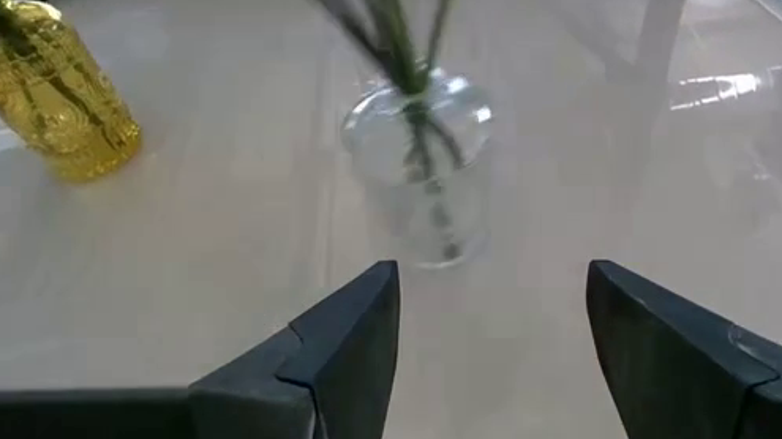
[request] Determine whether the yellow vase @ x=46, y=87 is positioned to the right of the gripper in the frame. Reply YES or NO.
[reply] NO
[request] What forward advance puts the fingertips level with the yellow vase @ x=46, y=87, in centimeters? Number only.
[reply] 21.1
